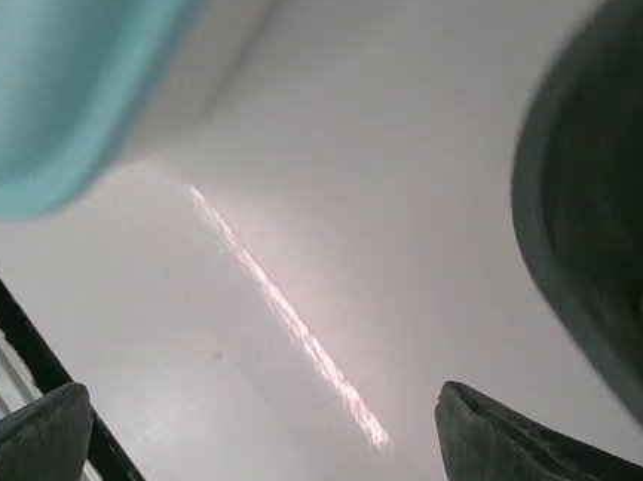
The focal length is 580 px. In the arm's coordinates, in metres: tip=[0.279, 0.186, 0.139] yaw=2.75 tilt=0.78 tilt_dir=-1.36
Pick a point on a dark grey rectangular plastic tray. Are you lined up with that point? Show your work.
Dark grey rectangular plastic tray: at (631, 125)
Going straight down, the gripper lands at: (402, 297)
Error right in the picture ≈ 0.078 m
Error up in the picture ≈ 0.070 m
Picture right, in the arm's axes = (cos(yaw), sin(yaw)) = (cos(2.75), sin(2.75)) = (-0.924, 0.382)
Picture up, in the arm's axes = (-sin(yaw), cos(yaw)) = (-0.382, -0.924)
Move = error right × picture right + error up × picture up = 0.078 × (-0.924, 0.382) + 0.070 × (-0.382, -0.924) = (-0.099, -0.035) m
Target = tip + move = (0.279, 0.186) + (-0.099, -0.035) = (0.180, 0.151) m
Length of the move = √((-0.099)² + (-0.035)²) = 0.105 m
Lined up (within 0.02 m)? 0.105 ≥ 0.02, so no
